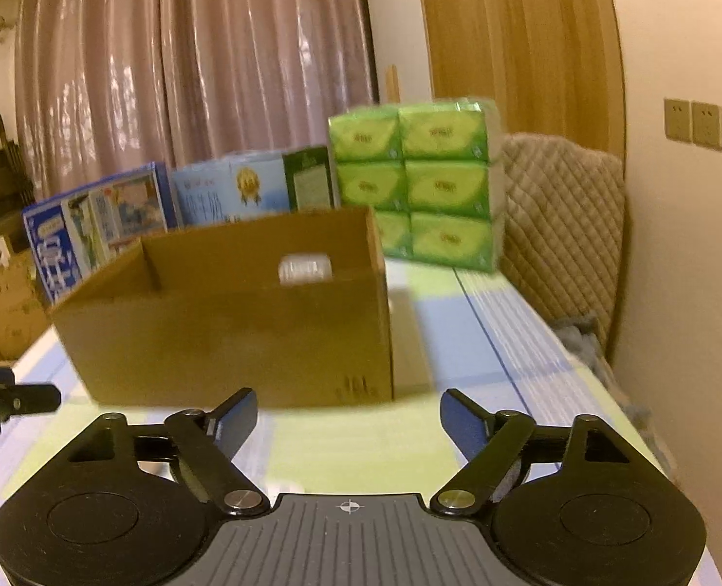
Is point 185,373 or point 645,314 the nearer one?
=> point 185,373
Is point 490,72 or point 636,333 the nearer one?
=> point 490,72
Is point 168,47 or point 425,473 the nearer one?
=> point 425,473
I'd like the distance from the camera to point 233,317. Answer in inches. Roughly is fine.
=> roughly 10 inches
